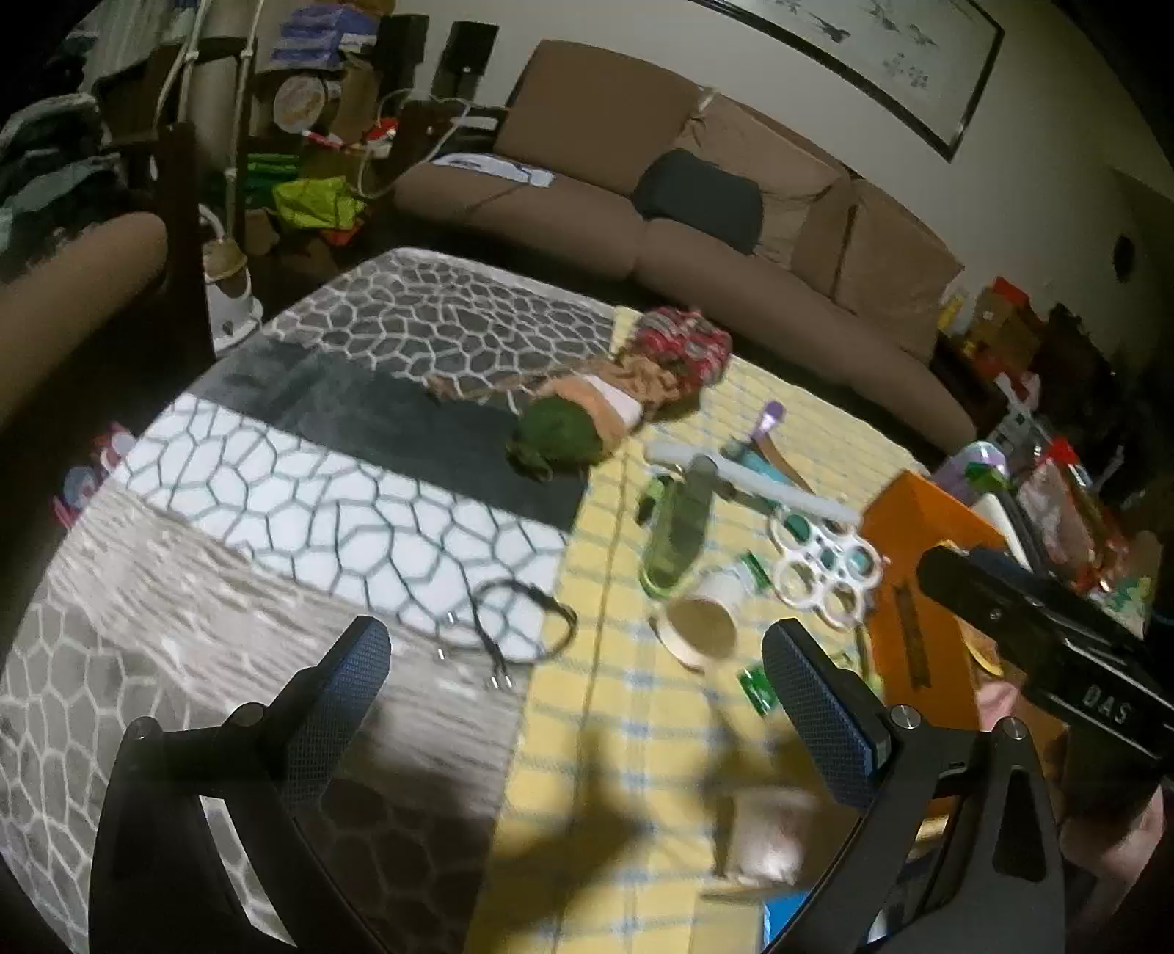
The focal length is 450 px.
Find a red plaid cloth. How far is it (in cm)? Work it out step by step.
Location: (682, 343)
Endpoints: (638, 320), (724, 373)
Apparent size = sqrt((724 - 638)^2 + (373 - 320)^2) = 101 px
Physical size ≈ 9.2 cm
Depth = focal length * physical size / apparent size = 450 * 9.2 / 101 = 41.0 cm
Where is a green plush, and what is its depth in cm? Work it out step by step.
Location: (556, 432)
Endpoints: (537, 398), (561, 467)
Apparent size = sqrt((561 - 537)^2 + (467 - 398)^2) = 73 px
Physical size ≈ 5.2 cm
Depth = focal length * physical size / apparent size = 450 * 5.2 / 73 = 32.1 cm
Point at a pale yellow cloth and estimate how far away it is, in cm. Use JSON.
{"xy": [605, 866], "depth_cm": 16.1}
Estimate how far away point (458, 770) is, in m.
0.18
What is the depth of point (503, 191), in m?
0.87
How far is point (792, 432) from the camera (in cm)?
48.9
